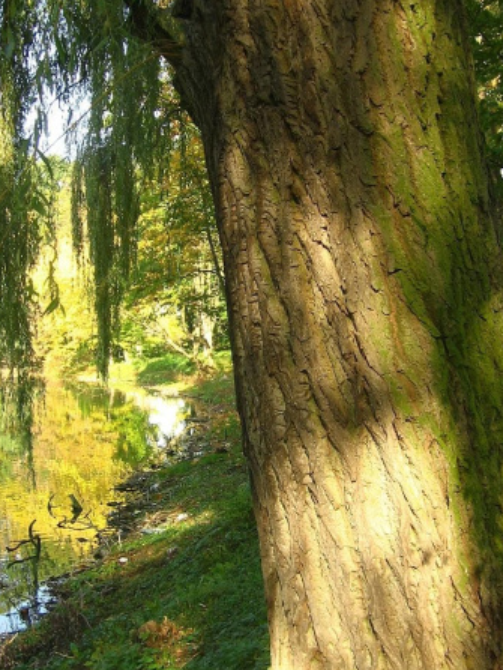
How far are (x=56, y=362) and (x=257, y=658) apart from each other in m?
20.3

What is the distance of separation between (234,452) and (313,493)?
822 centimetres

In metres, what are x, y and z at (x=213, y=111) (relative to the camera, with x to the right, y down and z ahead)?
(-0.12, -0.72, 2.45)

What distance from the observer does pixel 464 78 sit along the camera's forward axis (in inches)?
94.3

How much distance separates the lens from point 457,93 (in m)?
2.35

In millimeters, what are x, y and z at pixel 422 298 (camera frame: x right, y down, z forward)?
(512, -109, 2234)

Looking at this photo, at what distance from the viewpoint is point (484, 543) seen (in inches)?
86.0

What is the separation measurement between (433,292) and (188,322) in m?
15.3

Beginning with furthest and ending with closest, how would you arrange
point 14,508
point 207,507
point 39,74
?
1. point 14,508
2. point 207,507
3. point 39,74

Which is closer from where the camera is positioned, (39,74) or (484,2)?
(39,74)

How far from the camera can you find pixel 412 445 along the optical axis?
2183 mm

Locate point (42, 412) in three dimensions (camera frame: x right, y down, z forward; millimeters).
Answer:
(-1398, 520, 5014)

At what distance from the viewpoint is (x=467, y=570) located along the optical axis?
216 cm

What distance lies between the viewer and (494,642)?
215 cm

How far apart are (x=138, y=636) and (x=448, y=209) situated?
325cm

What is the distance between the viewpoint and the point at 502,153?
4325 millimetres

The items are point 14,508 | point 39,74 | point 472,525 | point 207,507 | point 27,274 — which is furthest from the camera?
point 14,508

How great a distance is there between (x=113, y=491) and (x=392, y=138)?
945cm

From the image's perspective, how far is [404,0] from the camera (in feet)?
7.46

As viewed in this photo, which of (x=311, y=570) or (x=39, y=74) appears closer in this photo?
(x=311, y=570)

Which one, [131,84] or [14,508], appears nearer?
[131,84]

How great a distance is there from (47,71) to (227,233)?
1.05 metres

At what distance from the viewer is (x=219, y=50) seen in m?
2.39
